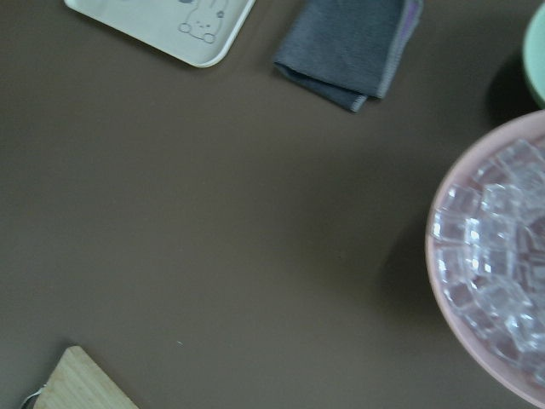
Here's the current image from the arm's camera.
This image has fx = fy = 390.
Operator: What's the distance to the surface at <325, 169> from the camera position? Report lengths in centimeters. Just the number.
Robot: 41.2
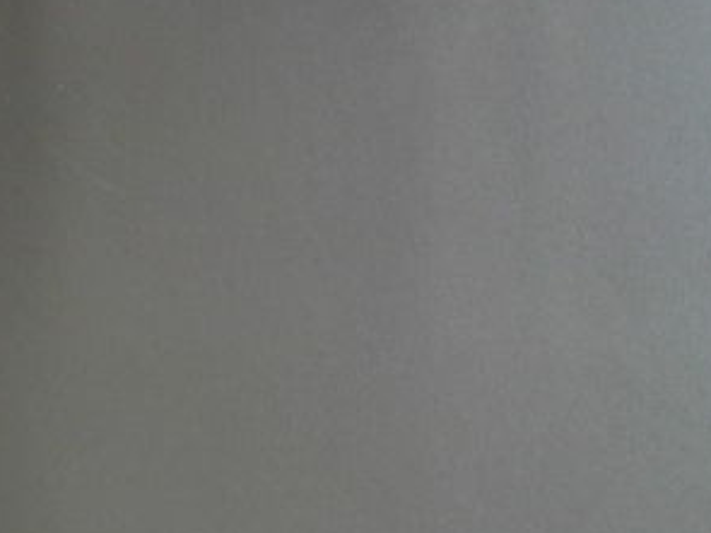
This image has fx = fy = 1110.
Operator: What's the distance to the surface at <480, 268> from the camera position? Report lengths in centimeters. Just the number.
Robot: 34.0
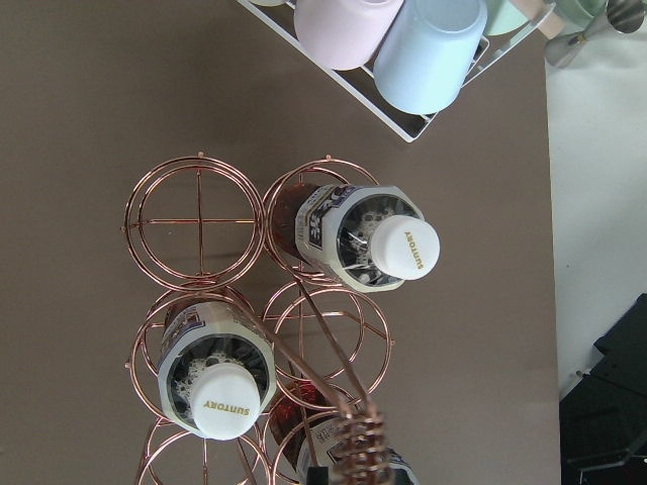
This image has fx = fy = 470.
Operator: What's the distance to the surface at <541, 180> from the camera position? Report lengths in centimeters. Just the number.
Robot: 48.6
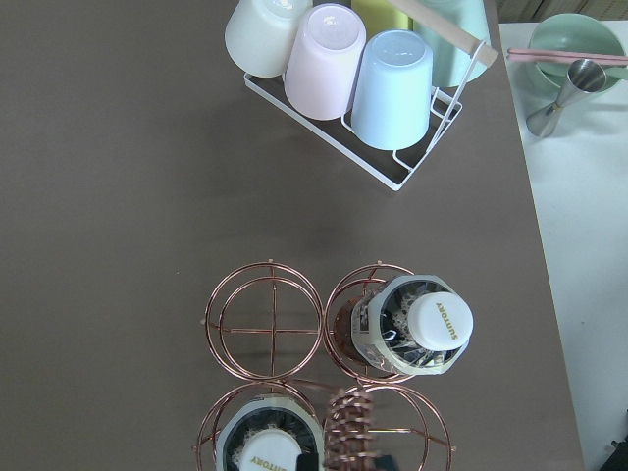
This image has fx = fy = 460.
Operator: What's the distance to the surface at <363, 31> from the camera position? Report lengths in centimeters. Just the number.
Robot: 38.2
